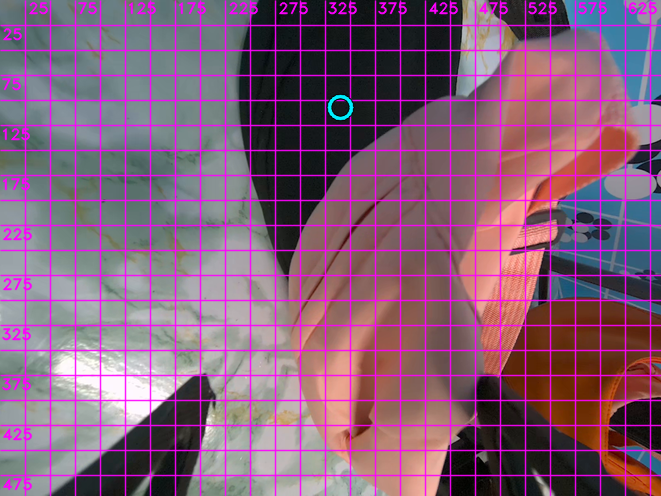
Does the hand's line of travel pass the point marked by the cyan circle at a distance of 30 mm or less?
No
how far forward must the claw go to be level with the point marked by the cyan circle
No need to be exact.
Around 107 mm
